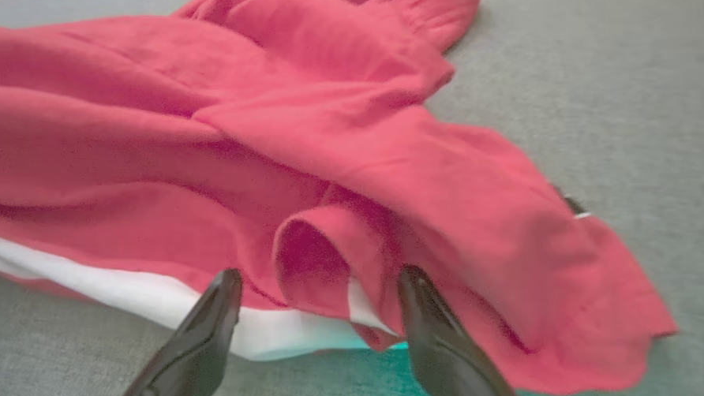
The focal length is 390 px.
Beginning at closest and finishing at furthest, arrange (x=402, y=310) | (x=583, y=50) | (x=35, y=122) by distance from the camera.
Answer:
(x=402, y=310), (x=35, y=122), (x=583, y=50)

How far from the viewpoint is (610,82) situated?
195 millimetres

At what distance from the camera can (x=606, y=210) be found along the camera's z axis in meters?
0.147

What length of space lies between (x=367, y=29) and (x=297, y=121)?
0.184 ft

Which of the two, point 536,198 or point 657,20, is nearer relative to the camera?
point 536,198

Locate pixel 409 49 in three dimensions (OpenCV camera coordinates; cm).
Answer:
(1.9, -5.0, 14.0)

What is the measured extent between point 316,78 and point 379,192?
0.074 metres

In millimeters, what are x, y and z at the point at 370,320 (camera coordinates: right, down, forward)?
(5, 33, 103)

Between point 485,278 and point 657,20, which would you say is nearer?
point 485,278

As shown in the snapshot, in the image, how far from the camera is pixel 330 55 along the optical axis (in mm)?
155

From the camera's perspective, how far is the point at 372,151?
106mm

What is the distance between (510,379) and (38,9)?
1.434 ft

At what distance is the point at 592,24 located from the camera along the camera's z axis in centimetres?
23.4

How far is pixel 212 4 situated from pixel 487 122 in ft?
0.462

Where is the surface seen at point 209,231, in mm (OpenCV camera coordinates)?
(-49, 11, 130)

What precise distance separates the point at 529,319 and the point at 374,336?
4.1cm

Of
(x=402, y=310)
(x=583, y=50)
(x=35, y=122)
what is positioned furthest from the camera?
(x=583, y=50)

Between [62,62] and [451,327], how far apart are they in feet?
0.517

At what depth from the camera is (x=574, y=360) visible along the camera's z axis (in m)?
0.102

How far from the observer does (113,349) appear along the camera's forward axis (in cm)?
12.0

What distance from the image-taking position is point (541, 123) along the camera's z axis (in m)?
0.176

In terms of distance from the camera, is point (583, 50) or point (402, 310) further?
point (583, 50)

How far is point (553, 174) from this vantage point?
0.518 feet
